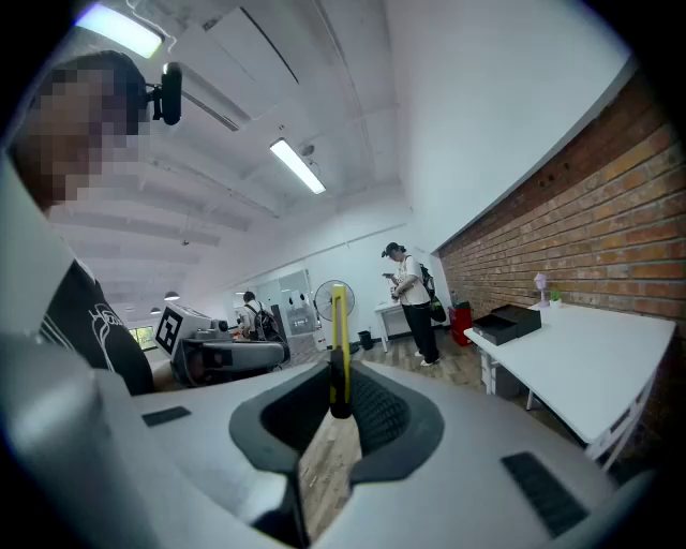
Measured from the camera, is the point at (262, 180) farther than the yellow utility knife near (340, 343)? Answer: yes
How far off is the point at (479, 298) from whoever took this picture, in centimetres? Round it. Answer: 147 centimetres
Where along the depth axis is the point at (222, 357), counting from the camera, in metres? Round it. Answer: 0.15 metres
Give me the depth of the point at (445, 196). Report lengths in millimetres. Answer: 1388 millimetres
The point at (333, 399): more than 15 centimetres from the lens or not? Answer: no
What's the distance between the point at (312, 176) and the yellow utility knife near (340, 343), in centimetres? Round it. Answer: 249 centimetres
